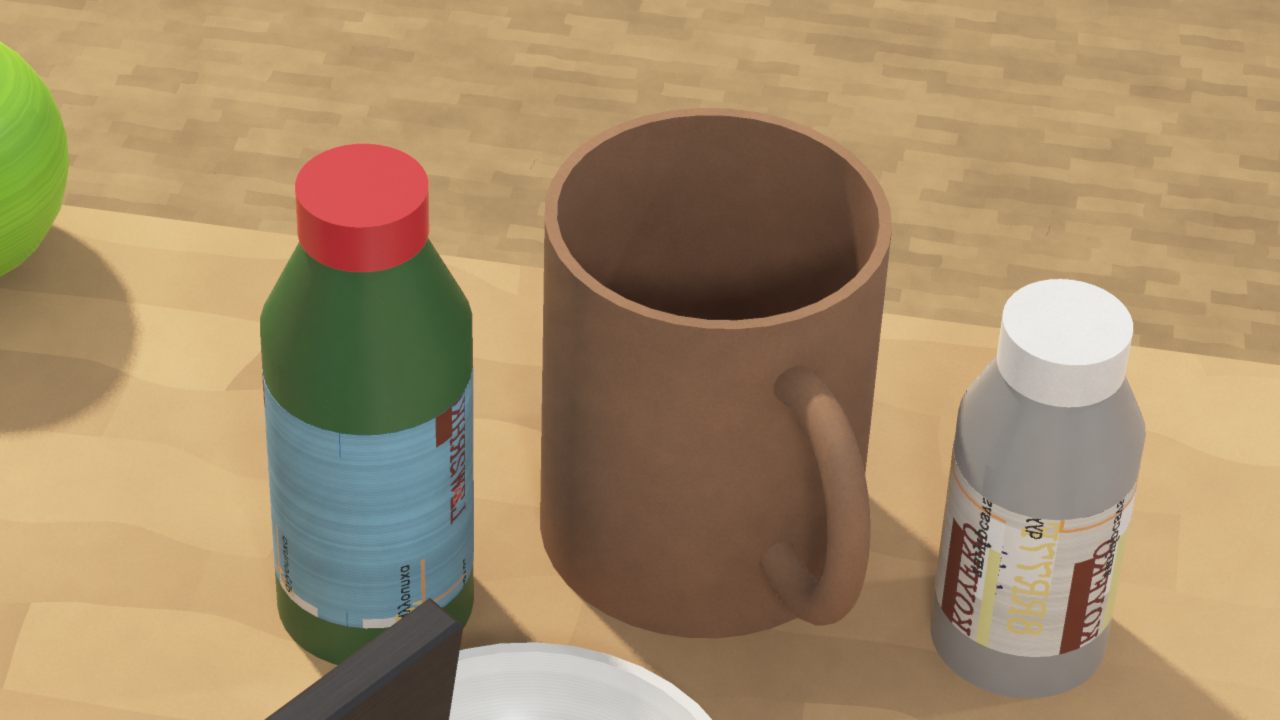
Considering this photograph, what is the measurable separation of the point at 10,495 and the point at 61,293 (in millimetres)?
80

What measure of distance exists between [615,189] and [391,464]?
99 mm

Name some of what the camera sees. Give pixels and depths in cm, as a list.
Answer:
- mug (703,405): 75.7 cm

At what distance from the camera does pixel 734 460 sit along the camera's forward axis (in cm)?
76.9

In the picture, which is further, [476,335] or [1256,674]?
[476,335]

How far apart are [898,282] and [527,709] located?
143.1 cm

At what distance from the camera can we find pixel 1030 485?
751 millimetres

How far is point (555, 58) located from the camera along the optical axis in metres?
2.358

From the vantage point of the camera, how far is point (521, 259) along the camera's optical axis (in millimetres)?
2189

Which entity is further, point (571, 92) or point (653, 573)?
point (571, 92)

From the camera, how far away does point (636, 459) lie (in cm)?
77.4

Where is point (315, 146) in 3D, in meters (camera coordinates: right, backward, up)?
(-0.228, -2.273, 0.150)

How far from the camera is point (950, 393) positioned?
0.881m

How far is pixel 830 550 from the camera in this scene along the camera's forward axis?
2.463 feet

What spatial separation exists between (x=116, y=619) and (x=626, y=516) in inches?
5.18

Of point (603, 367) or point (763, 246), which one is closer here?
point (603, 367)

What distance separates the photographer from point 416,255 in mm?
734

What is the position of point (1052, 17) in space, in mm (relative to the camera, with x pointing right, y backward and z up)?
(307, -2416, 255)
